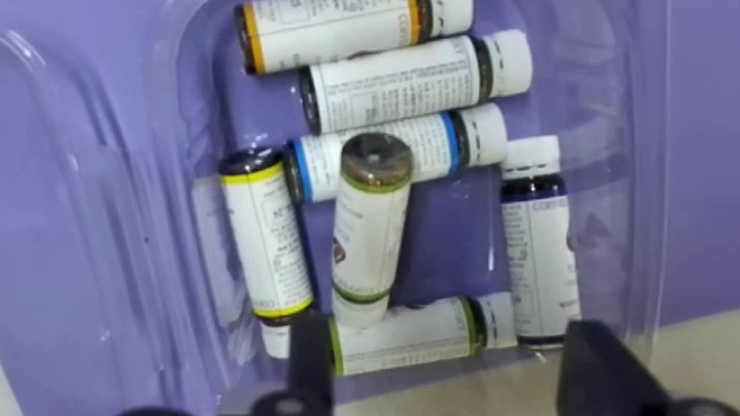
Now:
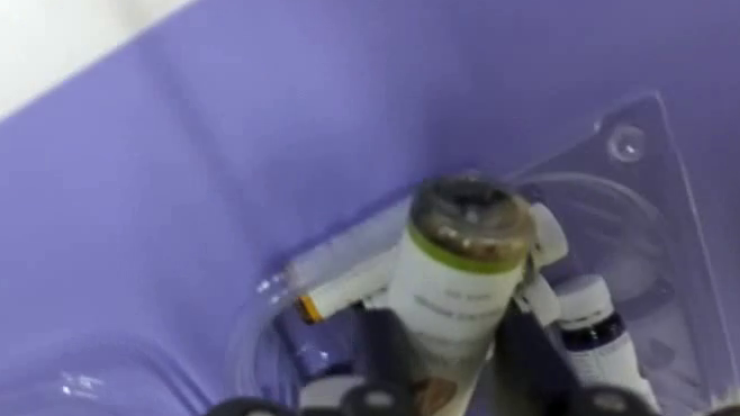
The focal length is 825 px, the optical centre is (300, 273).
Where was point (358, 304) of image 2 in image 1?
[304, 69]
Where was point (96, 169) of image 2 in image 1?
out of view
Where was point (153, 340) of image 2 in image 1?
[82, 38]
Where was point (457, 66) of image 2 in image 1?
out of view
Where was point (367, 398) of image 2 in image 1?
on the gripper
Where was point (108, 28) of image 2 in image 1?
out of view
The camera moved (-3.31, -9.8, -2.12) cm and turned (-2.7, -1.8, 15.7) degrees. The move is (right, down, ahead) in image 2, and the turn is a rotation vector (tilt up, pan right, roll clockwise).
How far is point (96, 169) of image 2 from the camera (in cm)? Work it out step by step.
Same point in image 1: out of view, so can't triangulate
Estimated depth ~ 28.0 cm
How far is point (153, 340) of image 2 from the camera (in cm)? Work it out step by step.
Same point in image 1: (82, 38)
Lens distortion: small
Without the rotation = (82, 38) rotated by (2.7, 1.8, -15.7) degrees = (46, 63)
Shift in y = 63 - 340 = -277 px
Pixels from centre = 63 - 273 = -210 px
Depth = (focal length * move down - pixels from centre * move ahead) / shift = (825 * (-9.8) - (-210) * (-2.12)) / (-277) = (-8085 - 445.2) / (-277) = -8530.2 / (-277) = 30.8 cm
